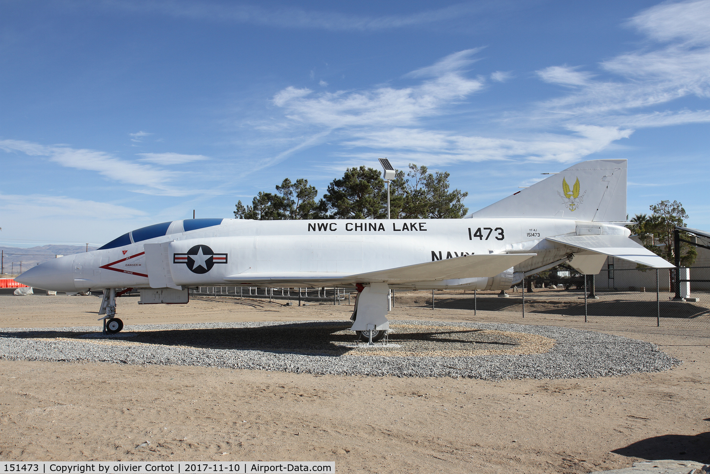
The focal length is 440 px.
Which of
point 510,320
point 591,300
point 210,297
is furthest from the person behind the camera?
point 210,297

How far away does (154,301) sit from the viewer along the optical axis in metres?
11.2

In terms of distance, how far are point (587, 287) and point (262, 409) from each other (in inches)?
1756

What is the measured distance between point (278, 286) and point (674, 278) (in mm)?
29230

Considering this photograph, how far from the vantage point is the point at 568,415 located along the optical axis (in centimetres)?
543

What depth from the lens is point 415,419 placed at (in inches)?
204

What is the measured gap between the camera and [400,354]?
962 cm

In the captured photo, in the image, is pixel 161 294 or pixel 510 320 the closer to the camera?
pixel 161 294

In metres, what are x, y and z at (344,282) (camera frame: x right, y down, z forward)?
(-0.24, 1.10, 10.52)

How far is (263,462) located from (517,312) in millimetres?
21225

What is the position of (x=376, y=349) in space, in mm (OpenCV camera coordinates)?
(502, 2614, 10148)

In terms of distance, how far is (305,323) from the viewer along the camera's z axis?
16.2 metres

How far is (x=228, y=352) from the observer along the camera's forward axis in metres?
9.13

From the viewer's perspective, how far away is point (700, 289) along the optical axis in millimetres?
38562

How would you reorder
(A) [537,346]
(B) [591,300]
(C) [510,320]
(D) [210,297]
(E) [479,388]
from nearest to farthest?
(E) [479,388] < (A) [537,346] < (C) [510,320] < (B) [591,300] < (D) [210,297]

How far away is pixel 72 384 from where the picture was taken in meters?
6.39

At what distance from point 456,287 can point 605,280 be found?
40381 mm

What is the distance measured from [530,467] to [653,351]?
25.6 feet

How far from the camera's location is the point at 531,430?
4875 mm

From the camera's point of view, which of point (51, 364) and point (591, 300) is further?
point (591, 300)

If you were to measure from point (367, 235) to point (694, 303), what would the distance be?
65.7 ft

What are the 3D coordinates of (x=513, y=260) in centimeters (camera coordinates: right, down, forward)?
(323, 48, 894)
